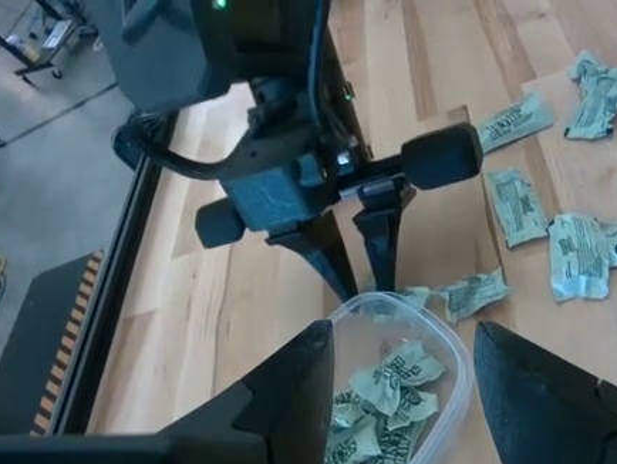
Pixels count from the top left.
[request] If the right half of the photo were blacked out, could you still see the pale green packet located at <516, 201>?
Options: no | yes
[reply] no
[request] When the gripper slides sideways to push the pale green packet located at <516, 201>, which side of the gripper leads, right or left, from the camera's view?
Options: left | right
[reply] right
